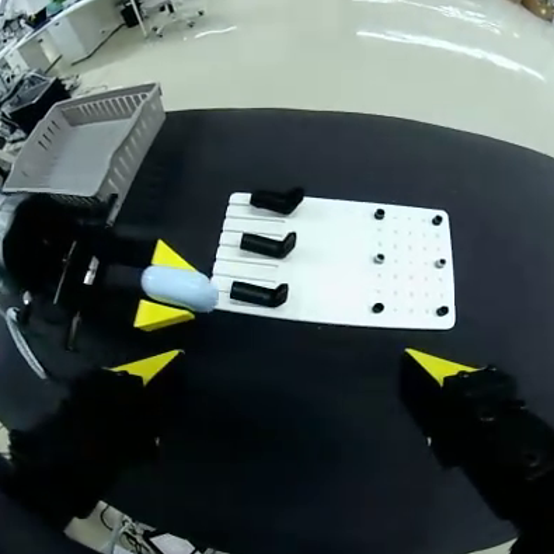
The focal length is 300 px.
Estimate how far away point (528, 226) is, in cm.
36.7
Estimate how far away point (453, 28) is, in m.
2.026
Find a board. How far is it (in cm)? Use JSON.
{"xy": [334, 240], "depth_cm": 36.2}
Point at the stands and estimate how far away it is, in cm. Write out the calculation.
Pixel: (267, 244)
Opposite edges: (240, 246), (295, 245)
Apparent span = √((295 − 240)² + (246 − 245)²) = 55 px
Actual span ≈ 6.4 cm
Distance from the camera = focal length × actual span / apparent span = 300 × 6.4 / 55 = 34.9 cm
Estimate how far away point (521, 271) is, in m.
0.340
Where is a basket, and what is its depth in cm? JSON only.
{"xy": [89, 135], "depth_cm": 48.9}
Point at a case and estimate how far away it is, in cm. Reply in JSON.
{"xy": [181, 286], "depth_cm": 17.7}
